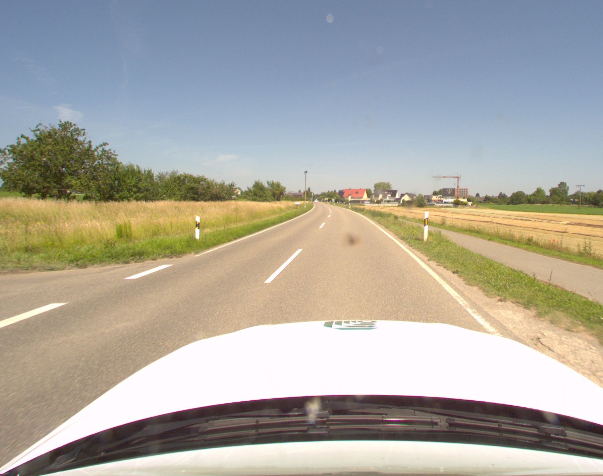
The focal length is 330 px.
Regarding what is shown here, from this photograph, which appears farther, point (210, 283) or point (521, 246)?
point (521, 246)

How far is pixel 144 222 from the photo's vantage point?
49.6 feet

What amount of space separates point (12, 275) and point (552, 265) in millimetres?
13199

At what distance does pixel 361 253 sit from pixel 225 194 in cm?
5165

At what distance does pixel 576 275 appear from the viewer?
6782 mm

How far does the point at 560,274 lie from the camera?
6.92 meters

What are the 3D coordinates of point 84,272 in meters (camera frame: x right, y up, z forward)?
(-5.05, -0.73, 8.69)

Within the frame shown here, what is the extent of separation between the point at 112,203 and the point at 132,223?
19054 mm

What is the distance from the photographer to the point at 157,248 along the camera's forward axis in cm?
1080

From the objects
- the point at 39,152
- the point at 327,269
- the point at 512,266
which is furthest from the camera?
the point at 39,152

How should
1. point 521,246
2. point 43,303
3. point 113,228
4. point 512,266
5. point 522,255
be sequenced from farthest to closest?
point 113,228, point 521,246, point 522,255, point 512,266, point 43,303

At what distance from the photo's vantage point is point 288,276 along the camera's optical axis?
685 cm

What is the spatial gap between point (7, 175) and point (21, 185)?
3779 mm

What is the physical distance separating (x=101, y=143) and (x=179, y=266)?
30338mm

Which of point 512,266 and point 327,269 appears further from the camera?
point 512,266

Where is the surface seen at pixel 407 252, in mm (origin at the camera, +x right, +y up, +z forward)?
(3083, -398, 9082)

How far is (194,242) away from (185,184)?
37.8 metres

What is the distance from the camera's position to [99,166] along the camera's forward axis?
3441 cm

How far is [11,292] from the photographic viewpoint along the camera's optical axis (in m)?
6.78

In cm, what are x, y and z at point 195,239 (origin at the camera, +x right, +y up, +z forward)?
(-356, 0, 1202)

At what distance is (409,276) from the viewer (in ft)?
21.0

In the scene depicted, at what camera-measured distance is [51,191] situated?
3077 cm
